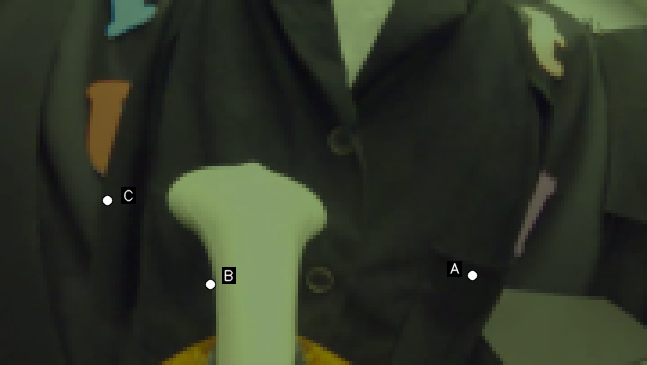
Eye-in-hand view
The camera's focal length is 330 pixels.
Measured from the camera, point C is twenty-six centimetres away.
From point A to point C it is thirty-five centimetres.
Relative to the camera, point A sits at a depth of twenty-six centimetres.
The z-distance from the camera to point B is twenty-five centimetres.
